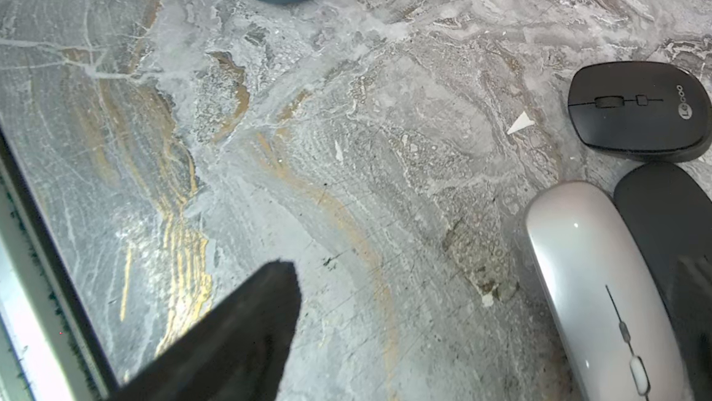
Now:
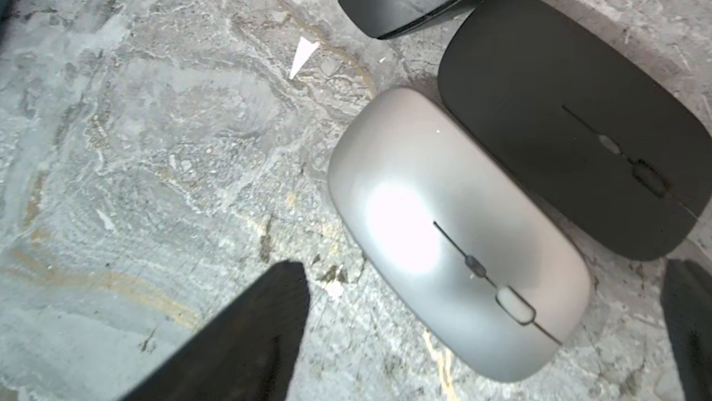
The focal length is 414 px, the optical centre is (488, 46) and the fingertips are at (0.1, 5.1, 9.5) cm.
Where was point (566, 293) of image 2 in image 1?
[671, 387]
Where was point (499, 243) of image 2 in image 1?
[643, 325]
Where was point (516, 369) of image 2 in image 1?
out of view
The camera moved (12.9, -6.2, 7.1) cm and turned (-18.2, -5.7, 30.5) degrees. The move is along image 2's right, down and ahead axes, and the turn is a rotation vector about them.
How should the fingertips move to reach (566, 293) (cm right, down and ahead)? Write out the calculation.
In image 1: (671, 387)
Lens distortion: small
Without the rotation = (671, 387) rotated by (18.2, 5.7, -30.5) degrees = (796, 97)
Disparity in x = 796 − 566 = 230 px
Pixels from centre = 796 − 488 = 308 px
Depth = (focal length × move right − pixels from centre × move ahead) ÷ disparity = (414 × 12.9 − 308 × 7.1) ÷ 230 = (5340.6 − 2186.8) ÷ 230 = 3153.8 ÷ 230 = 13.7 cm
Right of the camera ≈ 2.6 cm
Down from the camera ≈ 7.6 cm
From the fingertips = (right, down, depth) − fingertips = (2.6, 7.6, 13.7) − (0.1, 5.1, 9.5) = (2.5, 2.5, 4.2) cm
Would the fingertips close on that exact spot? no
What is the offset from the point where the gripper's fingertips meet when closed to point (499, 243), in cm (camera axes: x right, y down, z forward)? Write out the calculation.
In image 1: (643, 325)
Lens distortion: small
Without the rotation = (643, 325) rotated by (18.2, 5.7, -30.5) degrees = (752, 64)
Disparity in x = 752 − 499 = 253 px
Pixels from centre = 752 − 488 = 264 px
Depth = (focal length × move right − pixels from centre × move ahead) ÷ disparity = (414 × 12.9 − 264 × 7.1) ÷ 253 = (5340.6 − 1874.4) ÷ 253 = 3466.2 ÷ 253 = 13.7 cm
Right of the camera ≈ 0.3 cm
Down from the camera ≈ 6.1 cm
From the fingertips = (right, down, depth) − fingertips = (0.3, 6.1, 13.7) − (0.1, 5.1, 9.5) = (0.2, 1.0, 4.2) cm
Would the fingertips close on that exact spot? no
